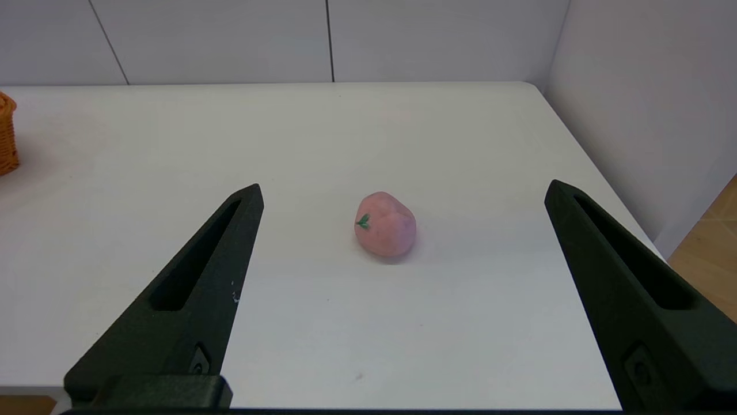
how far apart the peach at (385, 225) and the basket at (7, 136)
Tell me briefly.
Around 0.486 m.
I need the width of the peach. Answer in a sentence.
That'd be about 0.056 m.
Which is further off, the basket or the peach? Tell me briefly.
The basket, by depth.
